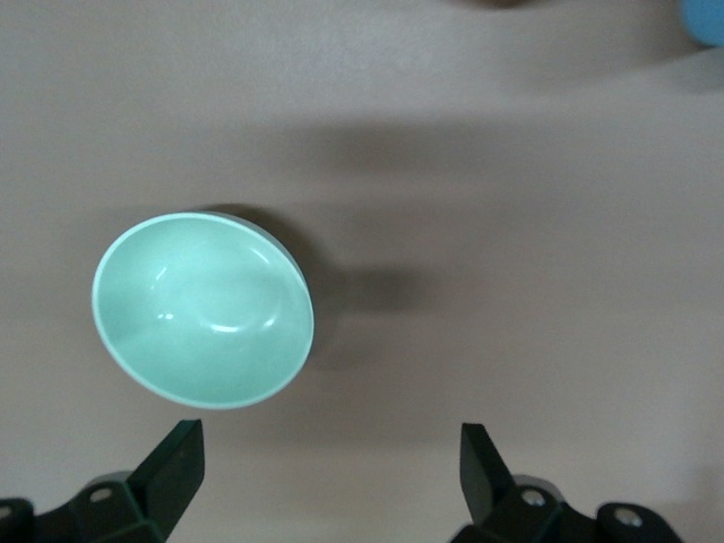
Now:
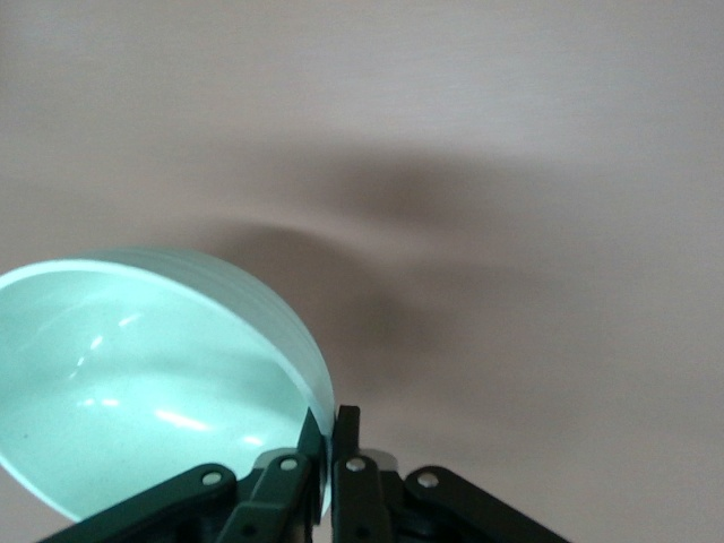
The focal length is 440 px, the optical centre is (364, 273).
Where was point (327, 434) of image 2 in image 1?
on the gripper
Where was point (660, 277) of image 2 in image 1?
[177, 158]
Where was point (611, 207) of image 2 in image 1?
[114, 110]
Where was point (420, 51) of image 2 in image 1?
out of view
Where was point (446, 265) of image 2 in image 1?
[21, 184]
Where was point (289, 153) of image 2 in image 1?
out of view
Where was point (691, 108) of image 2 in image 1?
[128, 17]
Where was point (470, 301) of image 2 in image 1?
[54, 210]
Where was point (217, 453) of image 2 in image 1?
out of view
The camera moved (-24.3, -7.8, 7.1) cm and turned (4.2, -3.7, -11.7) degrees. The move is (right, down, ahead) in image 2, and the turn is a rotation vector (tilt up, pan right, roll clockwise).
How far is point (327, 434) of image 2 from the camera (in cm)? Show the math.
Match in image 1: it moves with the camera, so can't triangulate
Estimated depth ≈ 13.9 cm
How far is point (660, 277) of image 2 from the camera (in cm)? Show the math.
Match in image 1: (177, 158)
Lens distortion: small
With the camera's turn undone = (177, 158) rotated by (-4.2, 3.7, 11.7) degrees = (235, 163)
Disparity in x = 235 - 660 = -425 px
Pixels from centre = 235 - 364 = -129 px
Depth = (focal length * move right - pixels from centre * move ahead) / disparity = (440 * (-24.3) - (-129) * 7.1) / (-425) = (-10692 - (-915.9)) / (-425) = -9776.1 / (-425) = 23.0 cm
